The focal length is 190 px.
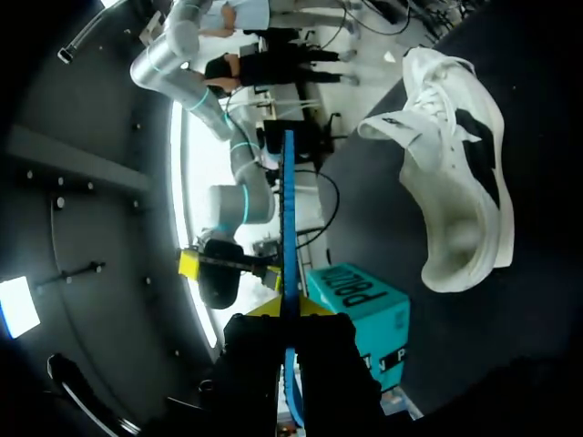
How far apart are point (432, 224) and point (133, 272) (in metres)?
3.309

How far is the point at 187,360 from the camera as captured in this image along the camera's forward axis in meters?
2.627

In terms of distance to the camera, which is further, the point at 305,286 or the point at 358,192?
the point at 305,286

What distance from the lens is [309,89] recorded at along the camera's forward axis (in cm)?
287.2

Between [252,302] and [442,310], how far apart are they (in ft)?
10.883

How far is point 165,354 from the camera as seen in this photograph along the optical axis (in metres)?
2.167

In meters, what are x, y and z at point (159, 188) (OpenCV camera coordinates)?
(-2.235, -0.584, 2.671)

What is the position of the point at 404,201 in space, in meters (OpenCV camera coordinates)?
(0.212, -0.041, 0.320)

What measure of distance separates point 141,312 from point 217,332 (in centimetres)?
165.2

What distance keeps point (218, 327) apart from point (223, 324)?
0.500 feet

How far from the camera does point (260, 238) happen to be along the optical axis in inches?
123.33

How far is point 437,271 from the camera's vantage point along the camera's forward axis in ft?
0.449

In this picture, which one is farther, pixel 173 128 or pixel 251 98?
pixel 251 98

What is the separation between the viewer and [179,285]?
286.9cm

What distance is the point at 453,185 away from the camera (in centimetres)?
11.5

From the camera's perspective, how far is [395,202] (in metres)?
0.349

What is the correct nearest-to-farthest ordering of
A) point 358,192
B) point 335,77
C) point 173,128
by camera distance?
point 358,192 → point 335,77 → point 173,128

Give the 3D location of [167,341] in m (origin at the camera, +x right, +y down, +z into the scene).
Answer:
(-2.185, 2.078, 2.364)

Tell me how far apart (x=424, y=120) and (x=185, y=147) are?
12.486 feet

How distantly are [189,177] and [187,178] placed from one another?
0.058 meters

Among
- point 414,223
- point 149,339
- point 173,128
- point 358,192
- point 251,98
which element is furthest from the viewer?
point 251,98

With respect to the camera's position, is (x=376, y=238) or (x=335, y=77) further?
(x=335, y=77)

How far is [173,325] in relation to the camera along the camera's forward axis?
2.665 meters
